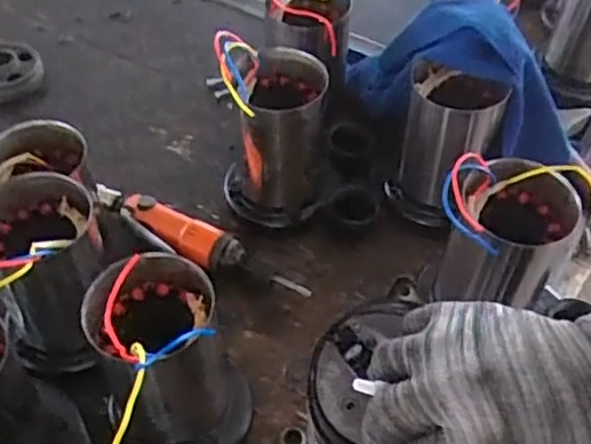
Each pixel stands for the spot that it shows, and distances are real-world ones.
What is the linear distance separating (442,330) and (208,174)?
1.693 feet

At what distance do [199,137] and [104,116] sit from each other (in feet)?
0.385

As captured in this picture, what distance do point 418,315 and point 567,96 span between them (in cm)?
58.7

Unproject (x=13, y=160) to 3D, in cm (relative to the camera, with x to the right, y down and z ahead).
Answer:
(-26.9, -5.8, 68.9)

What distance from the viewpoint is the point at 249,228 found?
0.764 meters

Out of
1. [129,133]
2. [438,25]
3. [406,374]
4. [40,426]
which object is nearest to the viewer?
[406,374]

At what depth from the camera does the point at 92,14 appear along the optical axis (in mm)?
1047

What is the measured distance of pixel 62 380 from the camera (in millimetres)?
648

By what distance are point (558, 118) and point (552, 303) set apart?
233mm

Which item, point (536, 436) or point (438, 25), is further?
point (438, 25)

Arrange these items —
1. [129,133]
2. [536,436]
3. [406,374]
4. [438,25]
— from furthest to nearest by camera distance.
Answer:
[129,133], [438,25], [406,374], [536,436]

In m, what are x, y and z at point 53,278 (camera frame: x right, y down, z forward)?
(-0.195, 0.046, 0.582)

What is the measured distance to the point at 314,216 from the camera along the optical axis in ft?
2.458

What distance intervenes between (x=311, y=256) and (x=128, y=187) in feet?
0.767

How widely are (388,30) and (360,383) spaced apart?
80.3cm

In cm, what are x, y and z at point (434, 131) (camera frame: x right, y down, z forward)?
(13.0, -8.5, 67.6)

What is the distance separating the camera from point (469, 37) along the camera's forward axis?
0.684 meters

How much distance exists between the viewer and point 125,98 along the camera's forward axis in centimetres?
89.5

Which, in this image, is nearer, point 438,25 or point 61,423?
point 61,423

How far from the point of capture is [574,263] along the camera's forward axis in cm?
94.0

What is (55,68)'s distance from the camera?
969 millimetres

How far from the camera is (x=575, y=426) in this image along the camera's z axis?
32.9 centimetres

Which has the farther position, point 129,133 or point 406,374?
point 129,133
